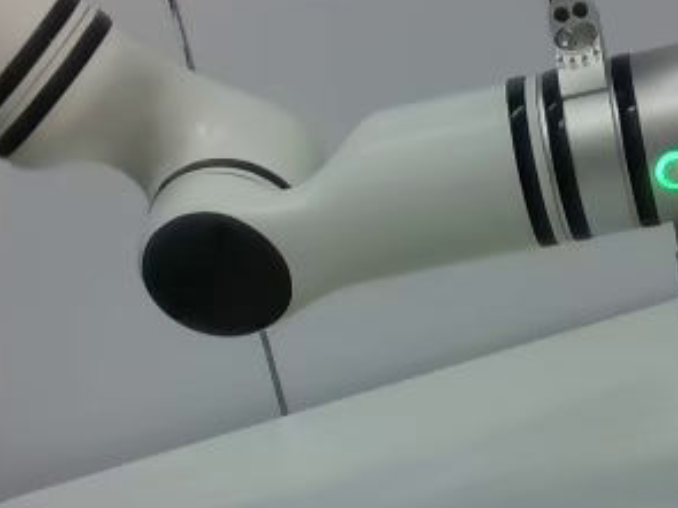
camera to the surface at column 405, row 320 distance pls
~92.6 centimetres.
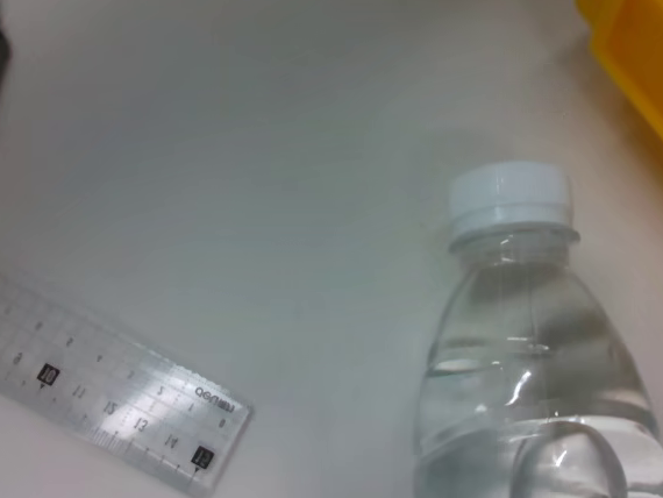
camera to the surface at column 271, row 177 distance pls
~22.5 centimetres.
